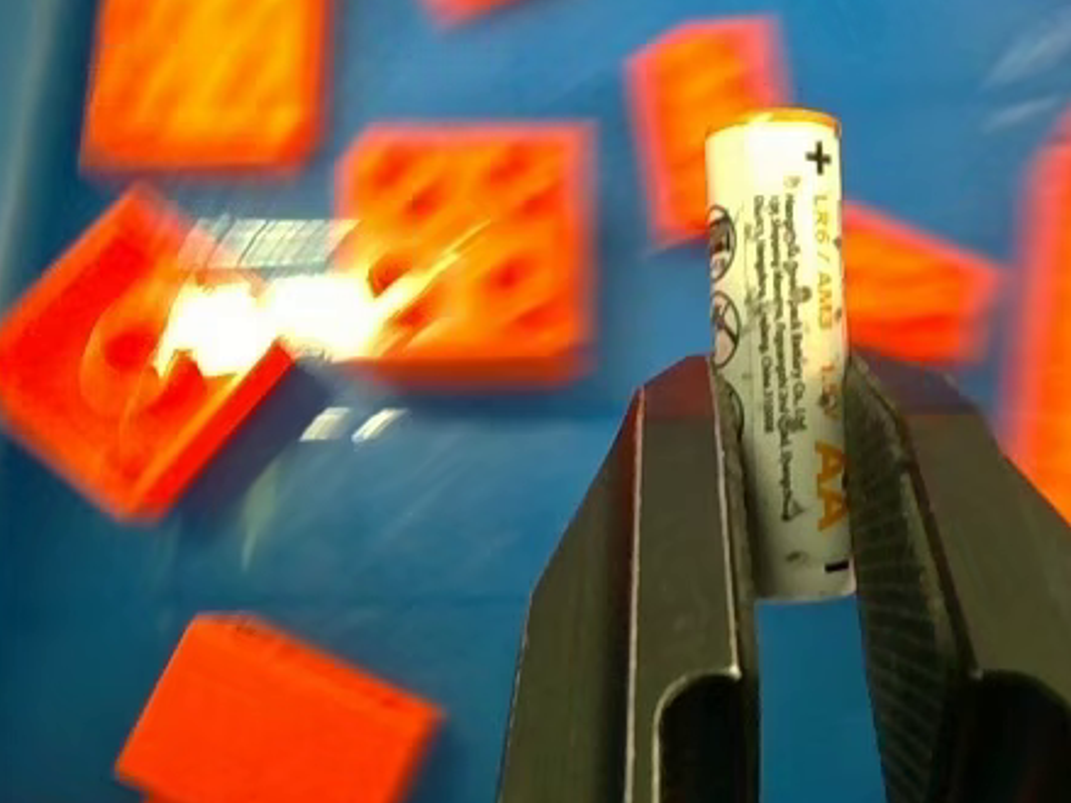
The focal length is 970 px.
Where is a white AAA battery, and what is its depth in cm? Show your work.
Position in the image: (779, 342)
Edges: (771, 111), (790, 598)
Size in pixels = sqrt((790 - 771)^2 + (598 - 111)^2) = 487 px
Physical size ≈ 4.8 cm
Distance = focal length * physical size / size in pixels = 970 * 4.8 / 487 = 9.6 cm
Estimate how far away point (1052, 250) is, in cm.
14.9
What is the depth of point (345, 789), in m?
0.12
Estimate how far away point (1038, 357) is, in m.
0.14
